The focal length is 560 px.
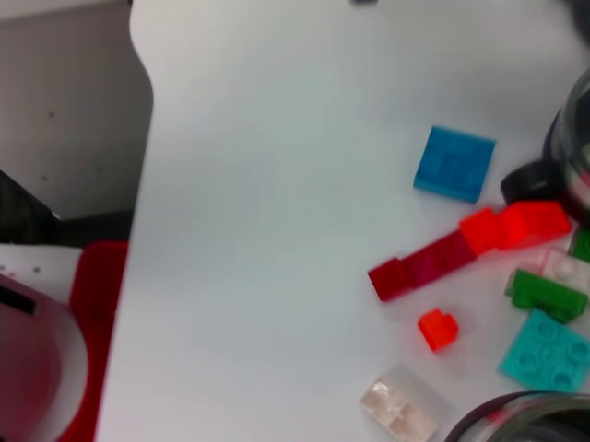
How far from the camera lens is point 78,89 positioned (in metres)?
0.70

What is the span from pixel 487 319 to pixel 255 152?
0.472ft

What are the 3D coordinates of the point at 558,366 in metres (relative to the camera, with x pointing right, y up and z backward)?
(0.111, -0.062, -0.244)

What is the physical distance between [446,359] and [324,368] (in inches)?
2.19

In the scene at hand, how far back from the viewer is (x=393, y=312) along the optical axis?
26.6 centimetres

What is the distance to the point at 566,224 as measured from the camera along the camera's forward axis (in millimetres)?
262

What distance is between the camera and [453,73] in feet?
1.00

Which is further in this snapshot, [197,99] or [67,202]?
[67,202]

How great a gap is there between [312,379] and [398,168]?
11.5 cm

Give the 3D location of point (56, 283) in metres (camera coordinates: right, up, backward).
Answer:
(-0.311, -0.075, -0.718)

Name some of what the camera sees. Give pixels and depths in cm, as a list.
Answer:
- blue block (454,164): 27.9 cm

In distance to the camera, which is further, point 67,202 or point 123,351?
point 67,202

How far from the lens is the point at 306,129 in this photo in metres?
0.30

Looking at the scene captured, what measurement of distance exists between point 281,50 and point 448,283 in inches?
6.30

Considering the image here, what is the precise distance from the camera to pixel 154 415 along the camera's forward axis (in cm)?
26.0

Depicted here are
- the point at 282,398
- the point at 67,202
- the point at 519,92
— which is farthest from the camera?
the point at 67,202

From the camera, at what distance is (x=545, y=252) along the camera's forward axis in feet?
0.88

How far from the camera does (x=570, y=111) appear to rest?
0.785 feet
